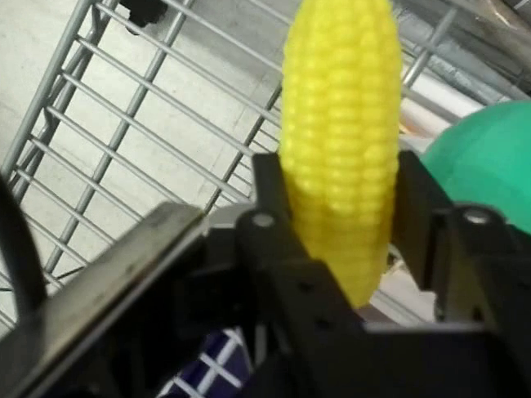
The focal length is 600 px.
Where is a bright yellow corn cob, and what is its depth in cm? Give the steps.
Pixel: (339, 131)
Opposite edges: (281, 134), (397, 138)
Size in pixels = sqrt((397 - 281)^2 + (138 - 134)^2) = 116 px
Real size ≈ 3.0 cm
Depth = focal length * real size / size in pixels = 600 * 3.0 / 116 = 15.5 cm
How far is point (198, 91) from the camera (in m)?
1.071
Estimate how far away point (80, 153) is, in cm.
117.1
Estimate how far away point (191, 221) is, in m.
0.121
